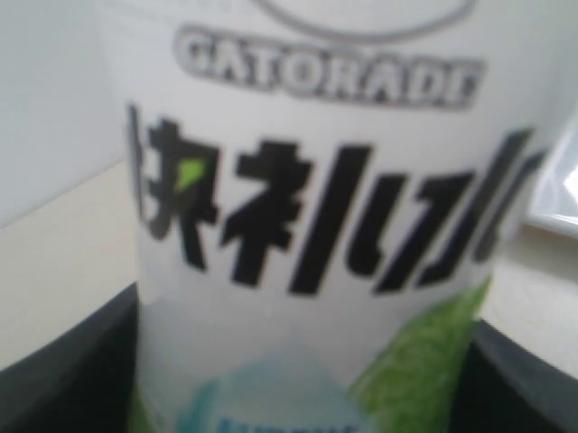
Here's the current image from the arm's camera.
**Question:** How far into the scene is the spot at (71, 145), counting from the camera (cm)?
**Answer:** 29.9 centimeters

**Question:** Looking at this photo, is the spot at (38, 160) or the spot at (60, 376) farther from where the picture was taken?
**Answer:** the spot at (38, 160)

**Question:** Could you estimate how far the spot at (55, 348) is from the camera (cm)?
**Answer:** 7.4 centimeters

